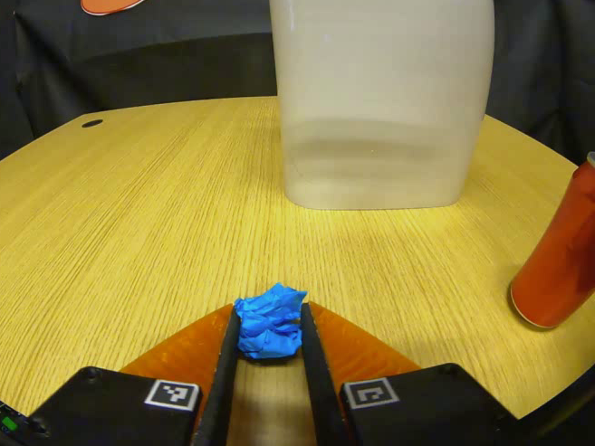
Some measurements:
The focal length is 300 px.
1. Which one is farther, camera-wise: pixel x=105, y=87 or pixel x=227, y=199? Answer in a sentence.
Pixel x=105, y=87 is more distant.
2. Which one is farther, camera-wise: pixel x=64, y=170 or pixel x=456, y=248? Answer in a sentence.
Pixel x=64, y=170 is more distant.
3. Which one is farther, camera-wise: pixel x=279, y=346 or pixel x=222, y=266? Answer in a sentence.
Pixel x=222, y=266 is more distant.
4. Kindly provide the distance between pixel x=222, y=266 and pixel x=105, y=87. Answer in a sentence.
My estimate is 78.5 cm.
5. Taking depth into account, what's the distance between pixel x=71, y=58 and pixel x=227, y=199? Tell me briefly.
Close to 81.5 cm.
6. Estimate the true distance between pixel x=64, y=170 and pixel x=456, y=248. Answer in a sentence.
It comes to 48.0 cm.
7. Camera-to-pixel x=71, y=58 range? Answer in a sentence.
It's 51.2 cm away.
